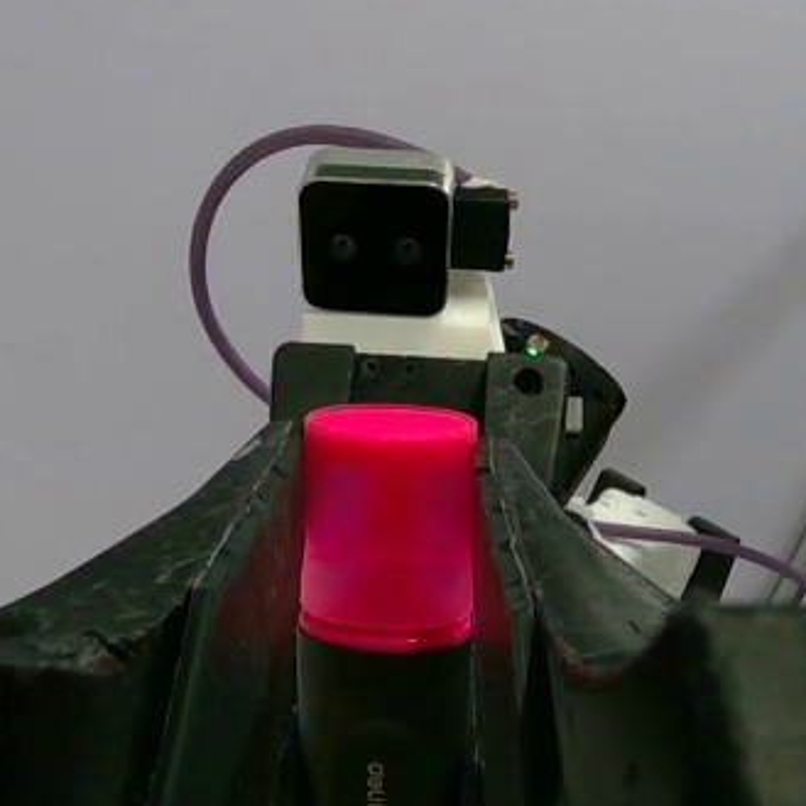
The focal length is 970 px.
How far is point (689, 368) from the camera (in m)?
0.767
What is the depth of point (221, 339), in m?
0.761
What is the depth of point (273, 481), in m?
0.122
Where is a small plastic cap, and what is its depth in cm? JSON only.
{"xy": [390, 496], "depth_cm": 13.9}
